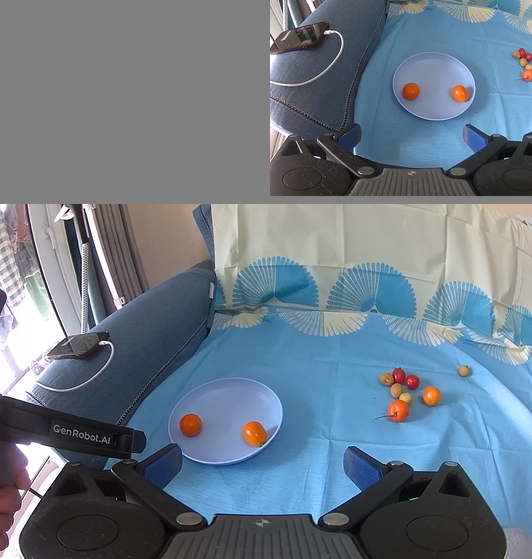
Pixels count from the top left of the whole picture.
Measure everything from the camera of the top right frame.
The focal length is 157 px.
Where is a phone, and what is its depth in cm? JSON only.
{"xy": [299, 37], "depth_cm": 25.7}
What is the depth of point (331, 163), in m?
0.061
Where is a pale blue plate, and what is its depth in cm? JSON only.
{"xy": [434, 64], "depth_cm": 41.7}
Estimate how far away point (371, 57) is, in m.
0.426
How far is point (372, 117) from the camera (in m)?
0.332
